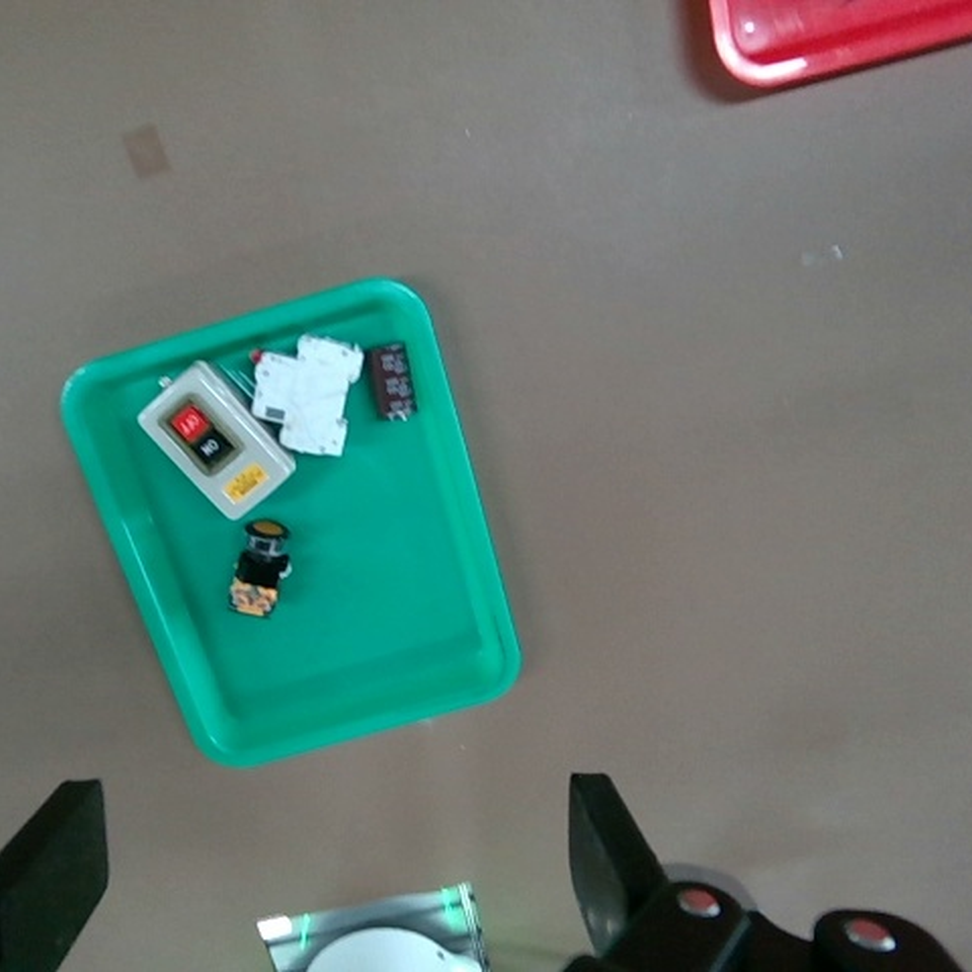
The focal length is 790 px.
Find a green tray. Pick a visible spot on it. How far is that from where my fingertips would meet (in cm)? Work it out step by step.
Where the fingertips would meet: at (341, 791), depth ≈ 16.4 cm
Green tray: at (406, 677), depth ≈ 63.1 cm
Forward = object depth − fingertip depth = 63.1 − 16.4 = 46.7 cm
Right of the fingertips ≈ 2.2 cm
Down from the fingertips ≈ 8.4 cm
Distance = √(forward² + right² + down²) = √(46.7² + 2.2² + 8.4²) = 47.5 cm
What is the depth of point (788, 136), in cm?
53.2
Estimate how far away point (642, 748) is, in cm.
66.4
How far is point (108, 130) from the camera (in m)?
0.512
